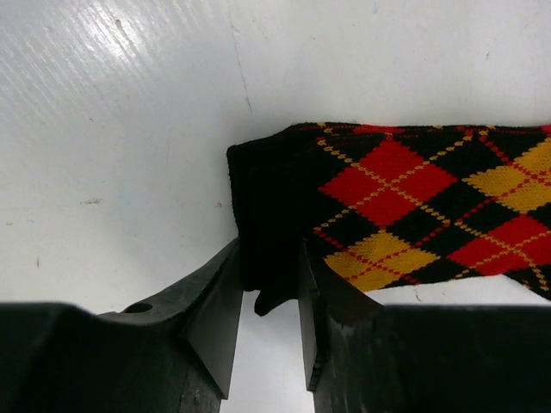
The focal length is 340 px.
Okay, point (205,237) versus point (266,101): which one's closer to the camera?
Point (266,101)
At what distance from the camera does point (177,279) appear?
156 millimeters
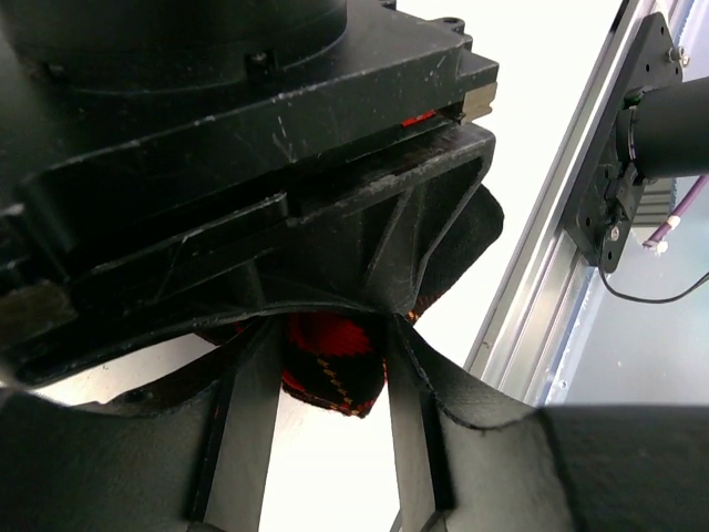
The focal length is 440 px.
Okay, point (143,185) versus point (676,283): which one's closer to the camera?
Point (143,185)
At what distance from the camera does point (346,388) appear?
147 millimeters
